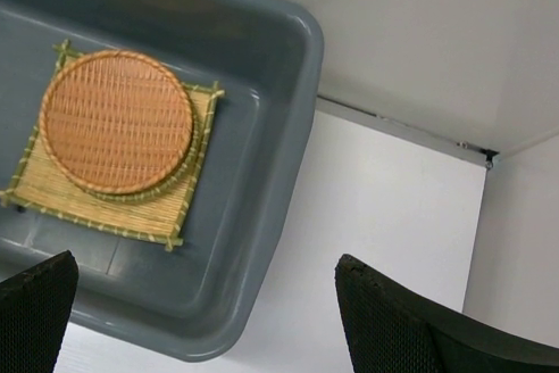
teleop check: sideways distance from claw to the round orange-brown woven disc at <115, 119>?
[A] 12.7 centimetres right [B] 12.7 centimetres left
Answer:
B
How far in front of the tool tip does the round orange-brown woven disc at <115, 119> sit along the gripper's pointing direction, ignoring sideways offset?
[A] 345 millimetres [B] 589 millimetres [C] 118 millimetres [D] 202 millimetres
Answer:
A
